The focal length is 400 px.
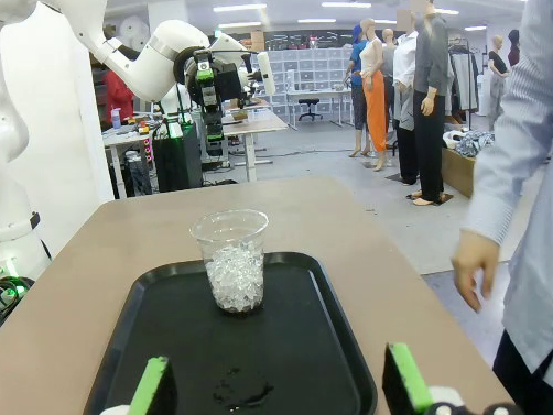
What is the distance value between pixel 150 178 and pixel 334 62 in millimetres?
3541

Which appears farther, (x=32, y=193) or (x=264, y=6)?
(x=264, y=6)

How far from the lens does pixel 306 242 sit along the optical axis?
0.612 m

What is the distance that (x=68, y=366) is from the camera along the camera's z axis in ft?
1.224

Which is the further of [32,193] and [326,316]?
[32,193]

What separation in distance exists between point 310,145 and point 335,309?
5.209m

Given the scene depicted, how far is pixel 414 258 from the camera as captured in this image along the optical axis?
8.105ft

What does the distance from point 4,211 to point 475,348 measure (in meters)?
0.867

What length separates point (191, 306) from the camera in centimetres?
47.1

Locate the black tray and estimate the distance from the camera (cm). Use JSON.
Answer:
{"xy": [196, 389], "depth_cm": 33.9}

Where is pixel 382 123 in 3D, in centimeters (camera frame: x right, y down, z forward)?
(120.2, -94.6, 436.7)

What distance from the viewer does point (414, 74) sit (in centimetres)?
309.5

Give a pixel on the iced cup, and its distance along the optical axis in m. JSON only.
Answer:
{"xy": [234, 262], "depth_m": 0.423}

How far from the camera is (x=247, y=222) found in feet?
1.509

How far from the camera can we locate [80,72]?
5.644ft

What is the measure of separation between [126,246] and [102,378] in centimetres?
36.4

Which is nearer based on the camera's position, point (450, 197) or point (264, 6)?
point (450, 197)

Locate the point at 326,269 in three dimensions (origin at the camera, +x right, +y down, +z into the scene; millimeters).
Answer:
(68, 82, 534)

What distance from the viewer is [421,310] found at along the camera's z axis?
0.419m
